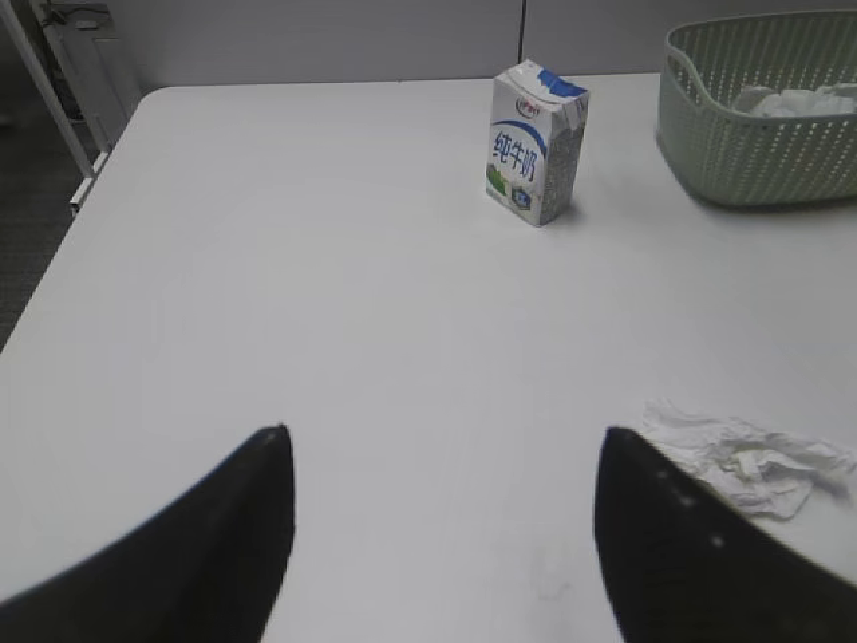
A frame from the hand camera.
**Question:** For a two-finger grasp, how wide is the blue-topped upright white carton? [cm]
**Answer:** 6.9 centimetres

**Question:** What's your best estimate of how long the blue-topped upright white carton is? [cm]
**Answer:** 11.4 centimetres

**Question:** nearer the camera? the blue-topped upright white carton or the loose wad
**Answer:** the loose wad

